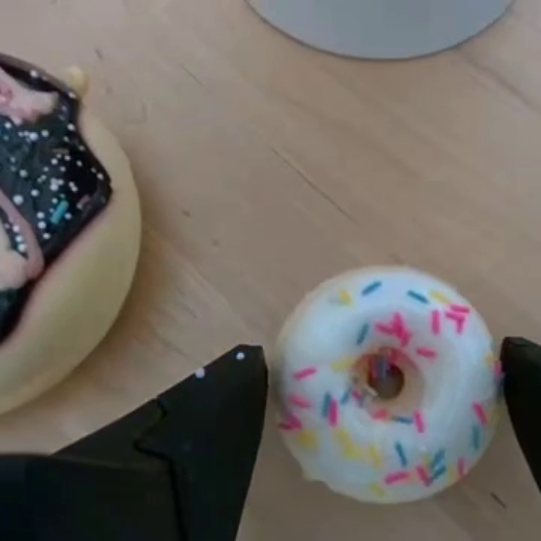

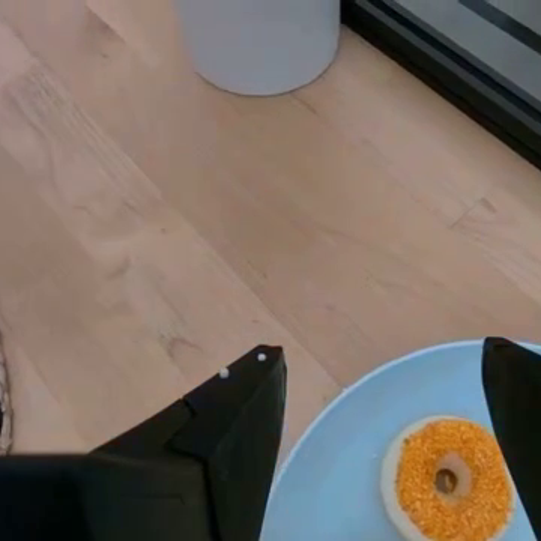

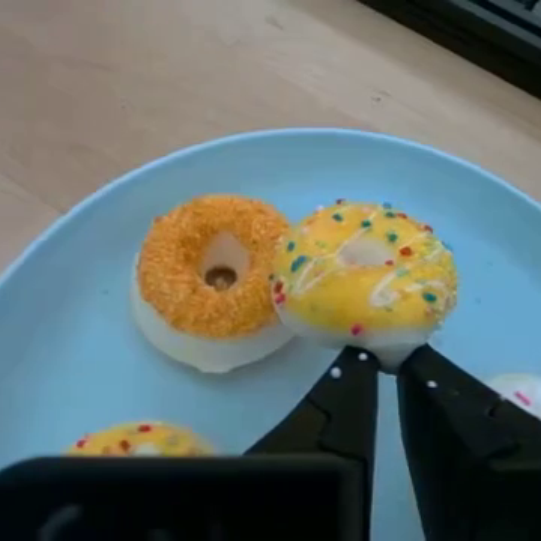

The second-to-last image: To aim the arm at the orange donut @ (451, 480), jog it 1 in right and 3 in down.
